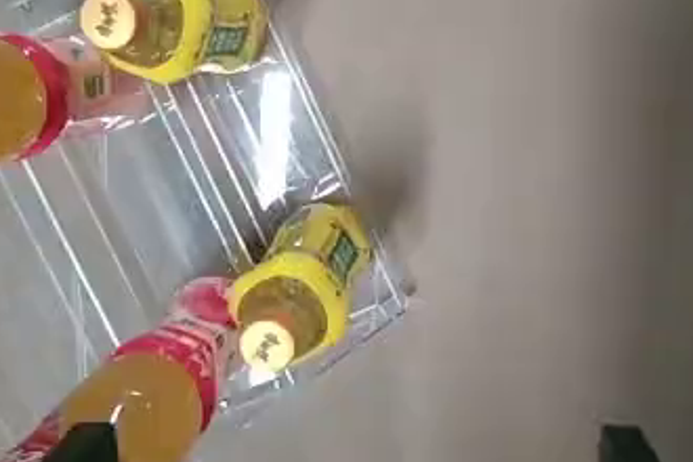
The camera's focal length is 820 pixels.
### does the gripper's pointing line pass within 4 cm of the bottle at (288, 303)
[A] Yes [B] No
[B]

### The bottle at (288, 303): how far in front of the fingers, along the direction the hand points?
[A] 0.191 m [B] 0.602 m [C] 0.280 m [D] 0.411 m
[C]

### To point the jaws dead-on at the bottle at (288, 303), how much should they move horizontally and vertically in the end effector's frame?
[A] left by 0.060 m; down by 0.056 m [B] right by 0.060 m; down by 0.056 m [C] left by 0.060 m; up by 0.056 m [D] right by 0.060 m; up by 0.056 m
[A]

